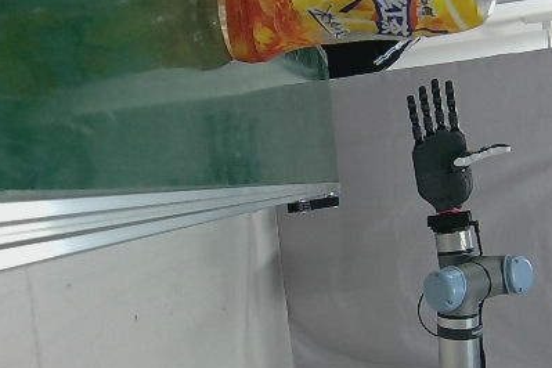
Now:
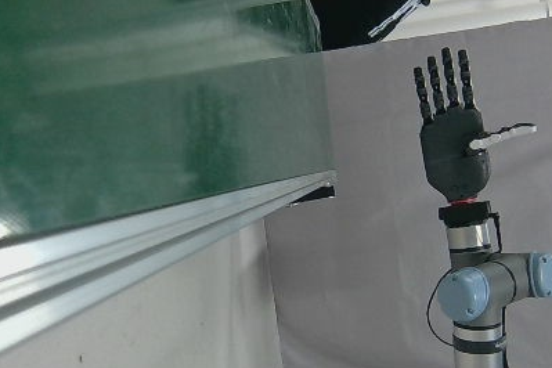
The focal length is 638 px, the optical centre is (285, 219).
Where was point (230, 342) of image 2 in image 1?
[246, 328]
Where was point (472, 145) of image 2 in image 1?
[456, 163]
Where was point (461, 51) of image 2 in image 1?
[448, 82]
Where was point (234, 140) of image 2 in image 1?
[254, 154]
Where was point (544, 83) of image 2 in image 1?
[527, 109]
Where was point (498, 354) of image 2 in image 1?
[475, 341]
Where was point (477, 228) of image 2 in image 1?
[461, 235]
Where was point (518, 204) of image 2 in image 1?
[503, 215]
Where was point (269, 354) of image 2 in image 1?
[280, 346]
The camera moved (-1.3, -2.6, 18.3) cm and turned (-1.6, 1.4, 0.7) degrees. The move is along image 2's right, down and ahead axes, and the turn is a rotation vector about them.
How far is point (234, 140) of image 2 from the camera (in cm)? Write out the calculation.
Match in image 1: (254, 154)
Lens distortion: small
Without the rotation = (254, 154) rotated by (1.6, -1.4, -0.7) degrees = (237, 136)
Disparity in y = 136 - 140 = -4 px, too small to triangulate
Depth ≈ 34.6 cm
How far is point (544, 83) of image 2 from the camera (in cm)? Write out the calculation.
Match in image 1: (527, 109)
Lens distortion: small
Without the rotation = (527, 109) rotated by (1.6, -1.4, -0.7) degrees = (509, 89)
Disparity in x = 509 - 544 = -35 px
Pixels from centre = 509 - 285 = 224 px
Depth = (focal length · move right - pixels from centre · move ahead) / disparity = (638 · (-1.3) - 224 · 18.3) / (-35) = (-829.4 - 4099.2) / (-35) = -4928.6 / (-35) = 140.8 cm
